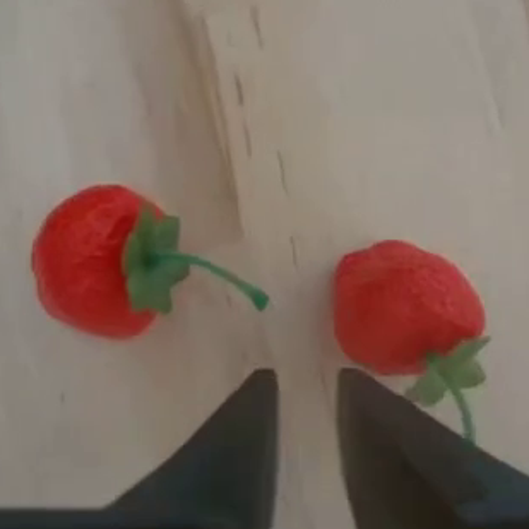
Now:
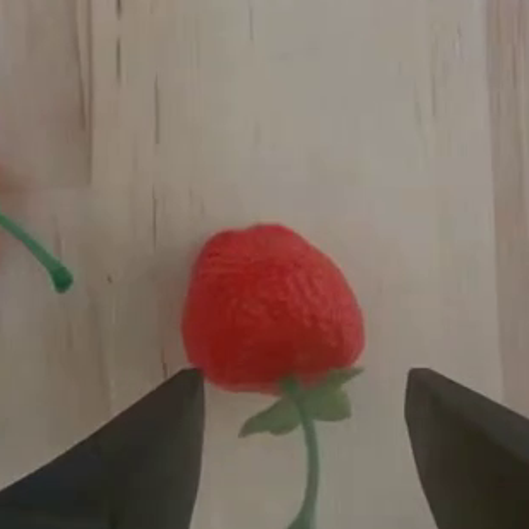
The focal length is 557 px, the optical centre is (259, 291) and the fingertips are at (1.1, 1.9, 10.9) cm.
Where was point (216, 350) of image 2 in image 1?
[367, 344]
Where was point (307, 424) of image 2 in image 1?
[456, 392]
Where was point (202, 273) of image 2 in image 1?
[343, 287]
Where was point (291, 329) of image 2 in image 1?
[426, 316]
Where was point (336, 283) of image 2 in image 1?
[453, 275]
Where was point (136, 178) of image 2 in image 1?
[277, 227]
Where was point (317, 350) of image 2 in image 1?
[449, 329]
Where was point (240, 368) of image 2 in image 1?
[389, 355]
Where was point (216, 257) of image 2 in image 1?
[352, 273]
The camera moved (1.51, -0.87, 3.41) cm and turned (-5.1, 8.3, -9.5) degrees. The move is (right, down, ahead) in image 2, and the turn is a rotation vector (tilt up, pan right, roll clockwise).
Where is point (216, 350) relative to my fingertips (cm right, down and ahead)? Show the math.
In image 1: (367, 344)
Lens distortion: small
With the camera's turn undone = (367, 344) rotated by (5.1, -8.3, 9.5) degrees = (279, 304)
Parallax in x = 279 - 216 = 63 px
Pixels from centre = 279 - 259 = 20 px
Depth = (focal length * move right - pixels from centre * move ahead) / parallax = (557 * 1.51 - 20 * 3.41) / 63 = (841.07 - 68.2) / 63 = 772.87 / 63 = 12.3 cm
Right of the camera = (x - centre x) * depth / focal length = (216 - 259) * 12.3 / 557 = -0.9 cm
Down from the camera = (y - centre y) * depth / focal length = (350 - 291) * 12.3 / 557 = 1.3 cm
Offset = (right, down, depth) - fingertips = (-0.9, 1.3, 12.3) - (1.1, 1.9, 10.9) = (-2.0, -0.6, 1.4) cm
Between the fingers? maybe
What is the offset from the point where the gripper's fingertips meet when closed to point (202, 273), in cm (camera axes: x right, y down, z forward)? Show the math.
In image 1: (343, 287)
Lens distortion: small
With the camera's turn undone = (343, 287) rotated by (5.1, -8.3, 9.5) degrees = (266, 245)
Parallax in x = 266 - 202 = 64 px
Pixels from centre = 266 - 259 = 7 px
Depth = (focal length * move right - pixels from centre * move ahead) / parallax = (557 * 1.51 - 7 * 3.41) / 64 = (841.07 - 23.87) / 64 = 817.2 / 64 = 12.8 cm
Right of the camera = (x - centre x) * depth / focal length = (202 - 259) * 12.8 / 557 = -1.3 cm
Down from the camera = (y - centre y) * depth / focal length = (273 - 291) * 12.8 / 557 = -0.4 cm
Offset = (right, down, depth) - fingertips = (-1.3, -0.4, 12.8) - (1.1, 1.9, 10.9) = (-2.4, -2.3, 1.9) cm
Between the fingers? no
